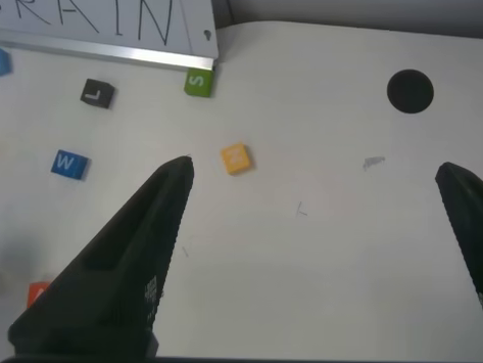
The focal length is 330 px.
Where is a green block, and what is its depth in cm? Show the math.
Location: (199, 84)
Endpoints: (197, 95), (200, 69)
Size in the image = √((200 - 197)² + (95 - 69)²) = 26 px
True size ≈ 3.2 cm
Depth = focal length · true size / size in the image = 330 · 3.2 / 26 = 40.6 cm
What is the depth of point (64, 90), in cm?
42.9
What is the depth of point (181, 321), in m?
0.39
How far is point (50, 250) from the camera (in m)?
0.40
